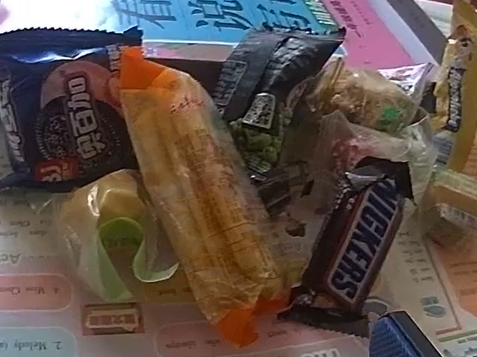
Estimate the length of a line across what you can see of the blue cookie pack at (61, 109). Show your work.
Actual size ≈ 6.5 cm
Edge pixels: (61, 28), (61, 192)
Apparent size = 192 - 28 = 164 px
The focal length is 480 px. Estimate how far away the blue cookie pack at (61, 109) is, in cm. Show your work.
Distance = focal length × actual size / apparent size = 480 × 6.5 / 164 = 19.0 cm
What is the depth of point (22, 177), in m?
0.186
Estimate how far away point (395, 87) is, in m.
0.207
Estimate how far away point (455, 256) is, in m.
0.219
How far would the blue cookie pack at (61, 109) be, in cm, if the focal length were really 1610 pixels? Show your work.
Distance = focal length × actual size / apparent size = 1610 × 6.5 / 164 = 63.8 cm
